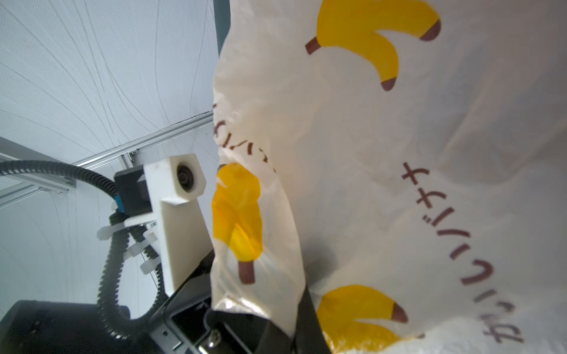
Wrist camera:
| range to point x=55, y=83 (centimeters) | 44.0 |
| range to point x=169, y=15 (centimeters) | 46.1 |
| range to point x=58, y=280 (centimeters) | 59.5 |
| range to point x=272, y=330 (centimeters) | 6.6 |
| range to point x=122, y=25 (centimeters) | 42.3 |
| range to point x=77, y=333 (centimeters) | 12.1 |
